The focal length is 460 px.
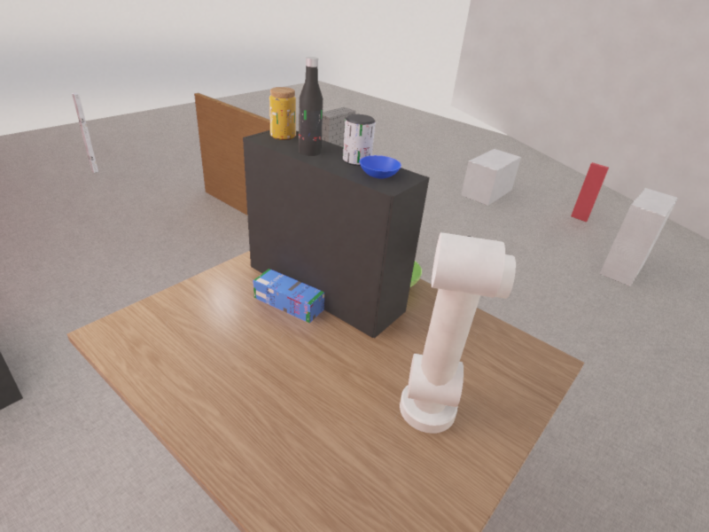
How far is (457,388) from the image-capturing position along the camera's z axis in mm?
973

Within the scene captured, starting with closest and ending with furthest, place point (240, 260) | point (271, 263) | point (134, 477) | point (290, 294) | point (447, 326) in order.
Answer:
point (447, 326)
point (290, 294)
point (271, 263)
point (240, 260)
point (134, 477)

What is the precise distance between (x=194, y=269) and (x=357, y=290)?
185.6cm

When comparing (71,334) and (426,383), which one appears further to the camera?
(71,334)

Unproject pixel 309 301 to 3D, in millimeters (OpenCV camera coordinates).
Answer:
(-124, 99, 1279)

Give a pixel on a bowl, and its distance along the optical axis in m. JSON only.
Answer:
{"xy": [379, 165], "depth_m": 1.155}

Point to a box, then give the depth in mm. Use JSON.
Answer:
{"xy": [289, 295], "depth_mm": 1295}

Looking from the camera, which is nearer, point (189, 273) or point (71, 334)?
point (71, 334)

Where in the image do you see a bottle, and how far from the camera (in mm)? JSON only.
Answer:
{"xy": [310, 111], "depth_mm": 1135}

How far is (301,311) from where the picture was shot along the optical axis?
129.7cm

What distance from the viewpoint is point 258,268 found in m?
1.485

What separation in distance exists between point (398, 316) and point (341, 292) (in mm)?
193

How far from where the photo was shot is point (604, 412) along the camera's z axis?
2.129m

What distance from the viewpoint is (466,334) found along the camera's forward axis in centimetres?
89.4

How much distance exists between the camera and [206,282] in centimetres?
142.4

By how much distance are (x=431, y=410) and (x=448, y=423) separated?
0.048m

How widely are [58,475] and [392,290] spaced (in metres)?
1.451

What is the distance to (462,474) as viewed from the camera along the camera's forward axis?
0.953 metres

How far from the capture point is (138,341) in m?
1.195

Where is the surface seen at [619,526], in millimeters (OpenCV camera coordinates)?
(970, 953, 1693)

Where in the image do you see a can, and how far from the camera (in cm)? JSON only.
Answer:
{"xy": [358, 137], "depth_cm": 112.6}
